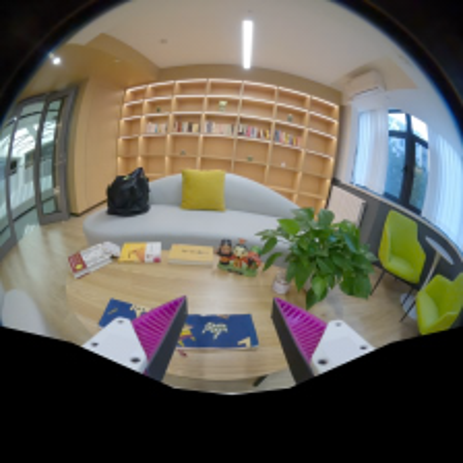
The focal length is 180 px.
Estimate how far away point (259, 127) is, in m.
2.70
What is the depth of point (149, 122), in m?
2.57
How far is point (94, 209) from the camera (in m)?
2.24
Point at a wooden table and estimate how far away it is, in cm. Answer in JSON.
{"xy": [228, 364], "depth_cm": 38.5}
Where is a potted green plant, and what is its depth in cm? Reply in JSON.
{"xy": [317, 249], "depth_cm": 55.3}
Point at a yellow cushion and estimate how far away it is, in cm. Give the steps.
Pixel: (203, 191)
Edge pixels: (182, 190), (224, 190)
Apparent size = 224 - 182 = 42 px
Real size: about 37.6 cm
Depth = focal length * real size / apparent size = 180 * 37.6 / 42 = 161.1 cm
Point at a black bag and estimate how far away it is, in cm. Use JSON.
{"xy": [129, 195], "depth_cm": 120.8}
